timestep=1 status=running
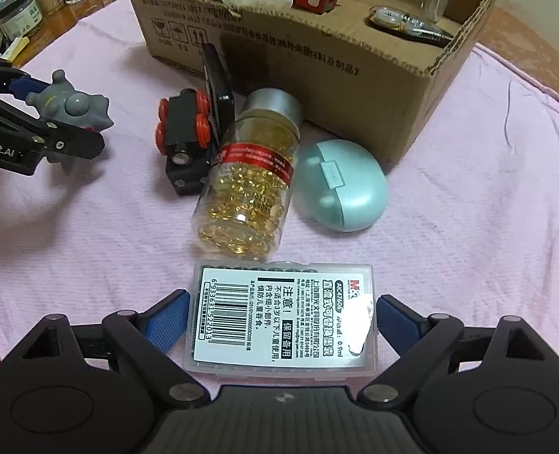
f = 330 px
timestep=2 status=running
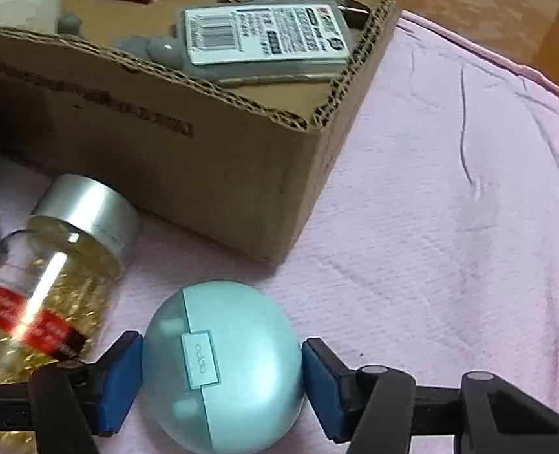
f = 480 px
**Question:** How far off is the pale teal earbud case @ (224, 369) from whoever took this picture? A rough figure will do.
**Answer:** 5in

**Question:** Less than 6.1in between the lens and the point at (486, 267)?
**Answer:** no

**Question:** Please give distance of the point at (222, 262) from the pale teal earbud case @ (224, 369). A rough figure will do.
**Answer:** 3in

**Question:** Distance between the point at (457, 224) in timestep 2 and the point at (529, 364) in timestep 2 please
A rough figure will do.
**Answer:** 3in

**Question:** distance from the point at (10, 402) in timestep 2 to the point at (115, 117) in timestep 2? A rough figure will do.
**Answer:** 4in

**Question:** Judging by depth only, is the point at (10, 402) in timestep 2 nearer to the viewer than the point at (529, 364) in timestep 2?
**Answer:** yes

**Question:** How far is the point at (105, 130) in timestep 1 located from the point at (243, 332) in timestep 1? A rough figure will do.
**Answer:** 8in

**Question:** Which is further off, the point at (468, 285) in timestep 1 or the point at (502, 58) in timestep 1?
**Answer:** the point at (502, 58) in timestep 1

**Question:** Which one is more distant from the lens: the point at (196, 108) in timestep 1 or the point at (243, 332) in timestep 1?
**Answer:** the point at (196, 108) in timestep 1

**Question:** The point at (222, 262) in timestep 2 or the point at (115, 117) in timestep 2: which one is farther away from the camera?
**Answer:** the point at (222, 262) in timestep 2

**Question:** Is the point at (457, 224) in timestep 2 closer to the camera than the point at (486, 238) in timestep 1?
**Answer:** no

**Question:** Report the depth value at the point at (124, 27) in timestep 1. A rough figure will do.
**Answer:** 12in

